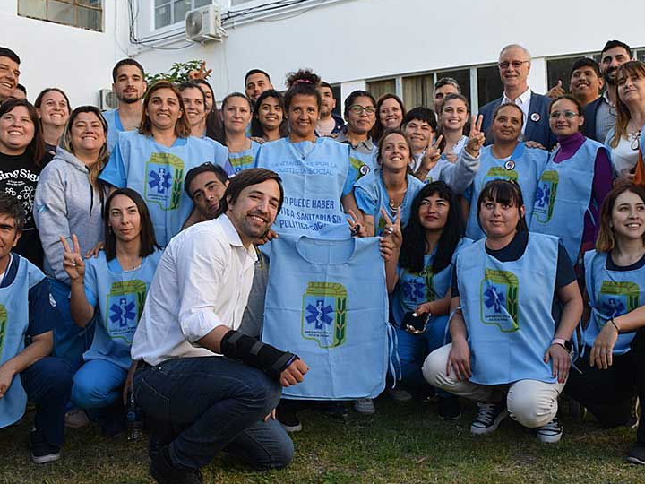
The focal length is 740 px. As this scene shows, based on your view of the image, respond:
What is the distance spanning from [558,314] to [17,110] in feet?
10.6

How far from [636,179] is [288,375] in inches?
90.1

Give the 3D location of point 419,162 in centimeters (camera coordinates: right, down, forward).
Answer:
(64, -52, 484)

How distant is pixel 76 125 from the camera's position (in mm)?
4298

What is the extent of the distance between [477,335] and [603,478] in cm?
94

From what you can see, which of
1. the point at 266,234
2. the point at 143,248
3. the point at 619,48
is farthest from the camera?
the point at 619,48

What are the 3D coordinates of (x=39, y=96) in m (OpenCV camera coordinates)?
(-1.91, -0.98, 5.05)

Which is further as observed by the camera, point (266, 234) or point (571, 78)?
point (571, 78)

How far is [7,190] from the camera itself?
4238mm

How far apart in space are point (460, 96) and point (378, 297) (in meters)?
1.82

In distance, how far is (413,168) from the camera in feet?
16.2

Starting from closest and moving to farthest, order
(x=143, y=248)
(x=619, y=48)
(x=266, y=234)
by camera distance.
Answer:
1. (x=266, y=234)
2. (x=143, y=248)
3. (x=619, y=48)

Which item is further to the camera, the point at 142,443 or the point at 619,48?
the point at 619,48

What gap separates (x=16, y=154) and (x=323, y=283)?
194 cm

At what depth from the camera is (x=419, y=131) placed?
4935 millimetres

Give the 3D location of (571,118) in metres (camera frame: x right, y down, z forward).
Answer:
(1.48, -0.73, 4.38)

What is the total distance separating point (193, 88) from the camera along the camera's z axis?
4.94m

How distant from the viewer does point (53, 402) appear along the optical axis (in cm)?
372

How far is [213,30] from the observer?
14081 mm

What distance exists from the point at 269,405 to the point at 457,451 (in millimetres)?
1143

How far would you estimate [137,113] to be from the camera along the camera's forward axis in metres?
4.97

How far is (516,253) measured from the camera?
154 inches
